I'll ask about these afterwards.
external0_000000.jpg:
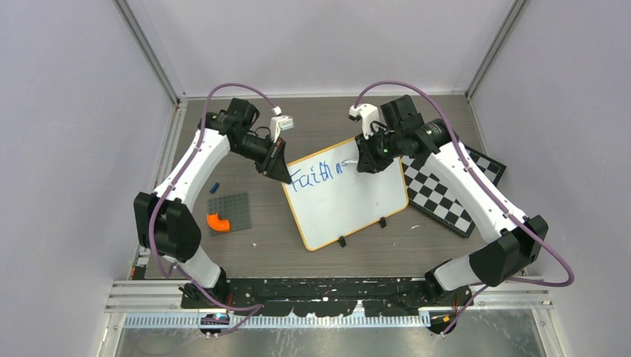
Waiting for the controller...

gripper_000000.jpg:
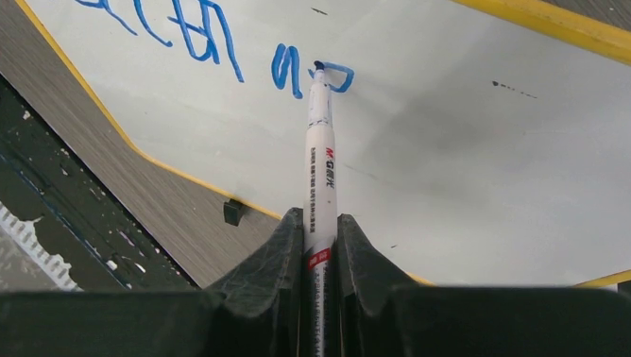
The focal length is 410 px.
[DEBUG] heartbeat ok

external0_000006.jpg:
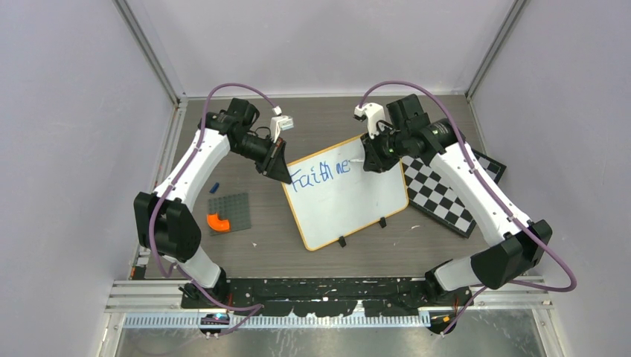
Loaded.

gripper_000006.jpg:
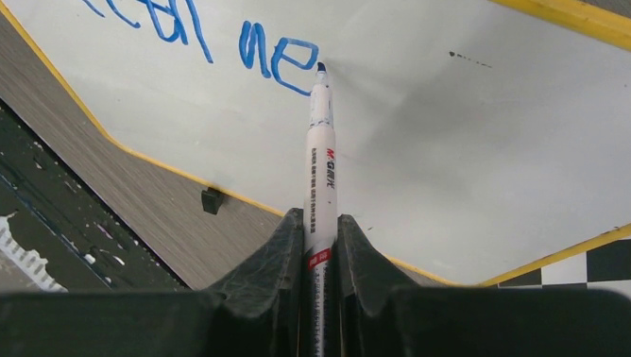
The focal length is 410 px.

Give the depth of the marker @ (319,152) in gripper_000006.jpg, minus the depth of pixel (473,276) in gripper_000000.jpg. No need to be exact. -16 cm.
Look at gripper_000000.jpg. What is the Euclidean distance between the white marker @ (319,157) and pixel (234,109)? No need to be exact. Roughly 11 cm.
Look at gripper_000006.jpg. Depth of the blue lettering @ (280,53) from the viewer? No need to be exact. Roughly 17 cm.
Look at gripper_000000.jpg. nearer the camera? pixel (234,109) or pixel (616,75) Pixel (616,75).
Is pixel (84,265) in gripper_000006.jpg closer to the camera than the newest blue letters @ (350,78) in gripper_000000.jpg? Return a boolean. False
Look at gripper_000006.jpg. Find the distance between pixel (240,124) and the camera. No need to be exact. Roughly 25 cm.
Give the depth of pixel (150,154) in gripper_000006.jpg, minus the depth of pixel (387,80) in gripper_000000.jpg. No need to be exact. 21 cm.
